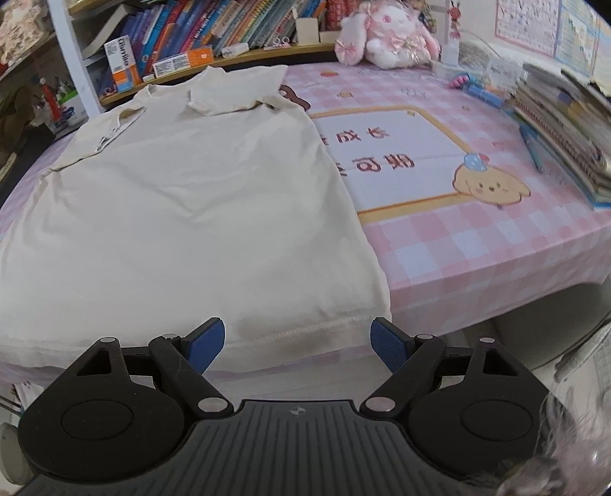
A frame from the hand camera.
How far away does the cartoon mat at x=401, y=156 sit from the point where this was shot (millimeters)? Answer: approximately 264 millimeters
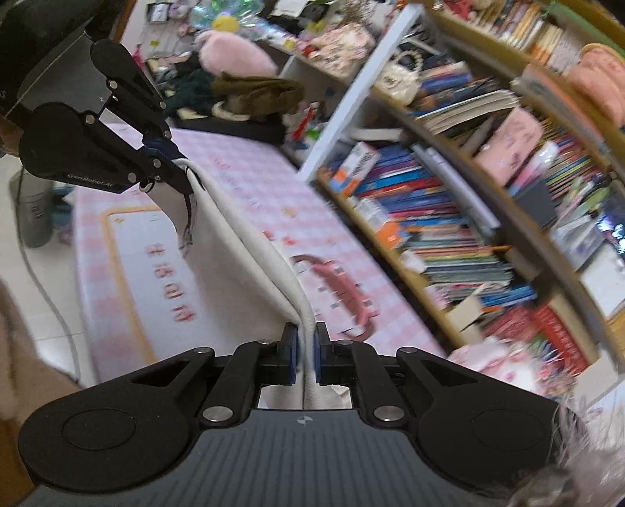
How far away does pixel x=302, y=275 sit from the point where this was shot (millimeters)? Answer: approximately 501 millimeters
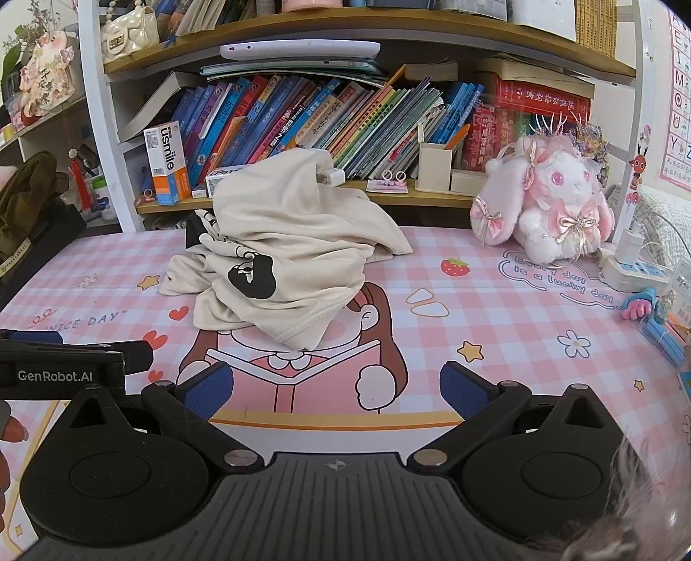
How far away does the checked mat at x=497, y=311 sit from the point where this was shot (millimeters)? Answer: approximately 308 millimeters
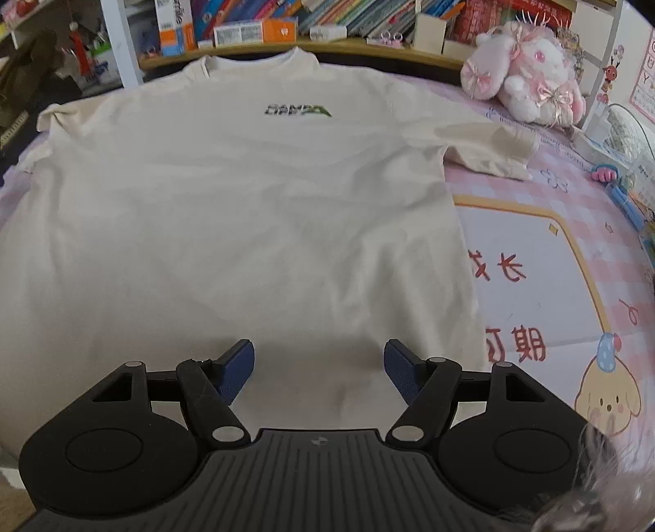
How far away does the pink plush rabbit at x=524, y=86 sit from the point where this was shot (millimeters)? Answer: approximately 309 millimeters
